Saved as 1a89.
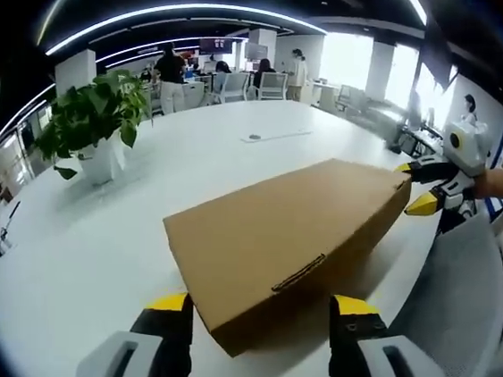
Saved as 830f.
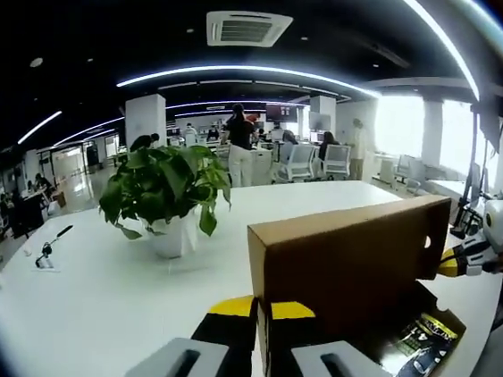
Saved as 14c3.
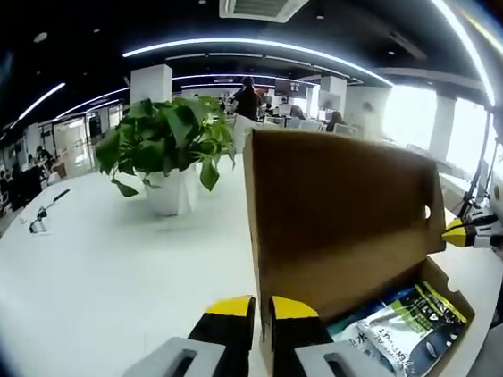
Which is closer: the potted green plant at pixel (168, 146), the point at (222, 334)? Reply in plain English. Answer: The point at (222, 334) is the nearer one.
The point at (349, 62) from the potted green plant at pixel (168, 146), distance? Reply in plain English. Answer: Looks like 16.0 feet.
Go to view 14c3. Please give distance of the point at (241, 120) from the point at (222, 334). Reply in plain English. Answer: The distance is about 9.0 feet.
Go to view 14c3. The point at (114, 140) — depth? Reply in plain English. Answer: About 0.9 feet.
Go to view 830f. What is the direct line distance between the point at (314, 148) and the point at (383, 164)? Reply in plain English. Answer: approx 8.2 feet
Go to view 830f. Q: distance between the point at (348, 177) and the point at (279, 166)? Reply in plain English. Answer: It comes to 5.1 feet.
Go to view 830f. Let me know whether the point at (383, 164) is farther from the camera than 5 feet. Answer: Yep
